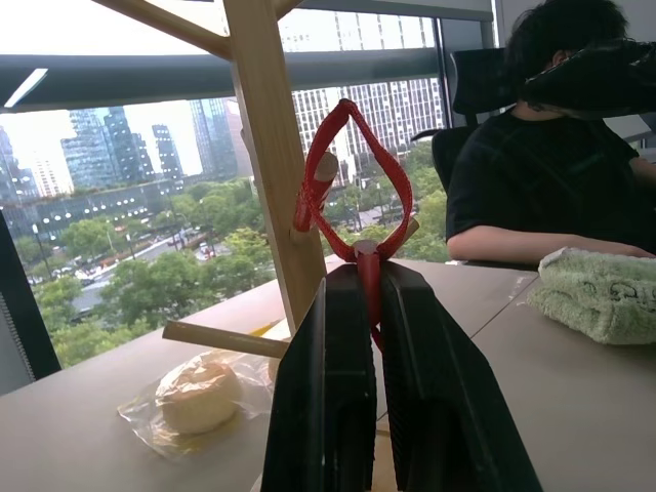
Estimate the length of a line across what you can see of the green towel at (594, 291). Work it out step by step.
Real span ≈ 7.8 cm
Edges: (589, 337), (599, 253)
Span in pixels = sqrt((599 - 589)^2 + (337 - 253)^2) = 85 px
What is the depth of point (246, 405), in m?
0.36
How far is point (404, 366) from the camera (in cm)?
6.4
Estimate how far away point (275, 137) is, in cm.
16.7
